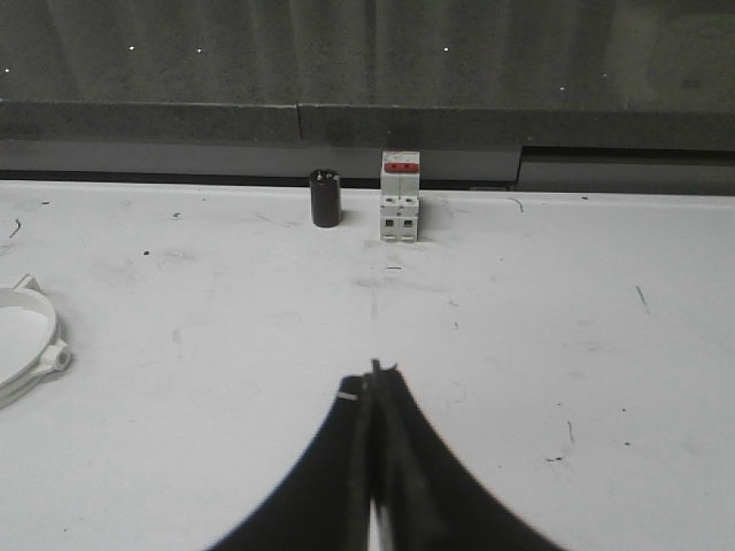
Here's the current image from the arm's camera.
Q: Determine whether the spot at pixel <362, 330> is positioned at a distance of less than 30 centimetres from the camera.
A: no
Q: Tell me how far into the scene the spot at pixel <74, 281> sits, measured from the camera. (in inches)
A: 19.9 inches.
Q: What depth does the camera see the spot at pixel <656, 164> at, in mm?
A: 583 millimetres from the camera.
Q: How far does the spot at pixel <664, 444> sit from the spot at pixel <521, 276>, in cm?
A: Approximately 17.7 centimetres.
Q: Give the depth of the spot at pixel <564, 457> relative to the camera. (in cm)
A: Approximately 36.1 centimetres.
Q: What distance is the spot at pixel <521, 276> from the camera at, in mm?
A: Roughly 499 millimetres.
